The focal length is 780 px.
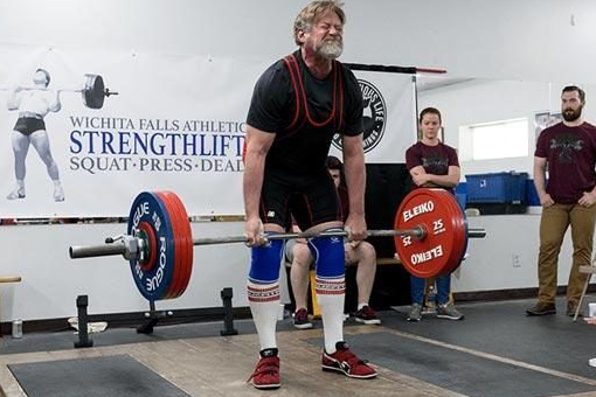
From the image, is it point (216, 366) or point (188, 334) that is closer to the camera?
point (216, 366)

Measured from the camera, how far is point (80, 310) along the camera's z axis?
13.7ft

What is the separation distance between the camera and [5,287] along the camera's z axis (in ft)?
15.4

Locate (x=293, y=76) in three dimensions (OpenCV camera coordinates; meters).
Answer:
(-0.01, -0.44, 2.82)

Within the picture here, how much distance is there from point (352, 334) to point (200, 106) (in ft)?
6.25

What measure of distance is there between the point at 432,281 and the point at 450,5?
2.14 m

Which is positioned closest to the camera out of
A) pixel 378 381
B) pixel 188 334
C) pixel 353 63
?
pixel 378 381

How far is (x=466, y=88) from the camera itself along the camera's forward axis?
5968 millimetres

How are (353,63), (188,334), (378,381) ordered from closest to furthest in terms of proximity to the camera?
(378,381)
(188,334)
(353,63)

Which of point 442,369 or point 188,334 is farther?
point 188,334

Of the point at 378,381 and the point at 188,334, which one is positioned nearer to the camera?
the point at 378,381

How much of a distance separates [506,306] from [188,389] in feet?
11.0

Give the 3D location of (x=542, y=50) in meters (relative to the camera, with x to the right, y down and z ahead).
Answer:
(1.95, -1.18, 6.24)

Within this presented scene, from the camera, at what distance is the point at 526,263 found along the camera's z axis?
20.3 ft

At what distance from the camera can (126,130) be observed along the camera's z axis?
494 cm

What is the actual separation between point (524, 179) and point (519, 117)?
0.51 meters

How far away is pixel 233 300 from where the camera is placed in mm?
5202

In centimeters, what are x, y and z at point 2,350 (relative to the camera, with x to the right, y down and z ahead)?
(-156, 80, 415)

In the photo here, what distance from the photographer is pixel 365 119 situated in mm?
5635

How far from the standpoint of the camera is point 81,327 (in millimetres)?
4116

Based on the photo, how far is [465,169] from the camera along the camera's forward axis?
632 cm

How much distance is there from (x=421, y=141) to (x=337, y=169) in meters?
0.58

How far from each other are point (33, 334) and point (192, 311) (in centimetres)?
96
